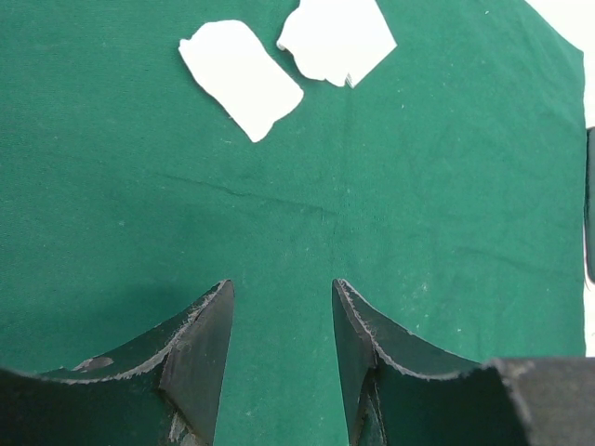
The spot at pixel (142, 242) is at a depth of 18.4 centimeters.
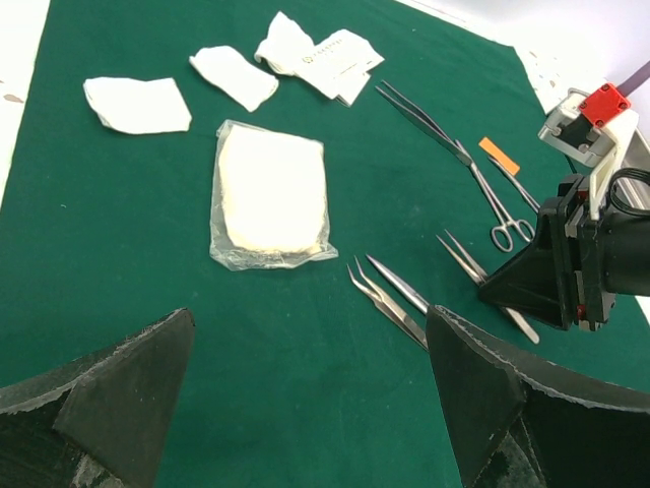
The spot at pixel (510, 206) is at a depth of 44.2 centimeters.
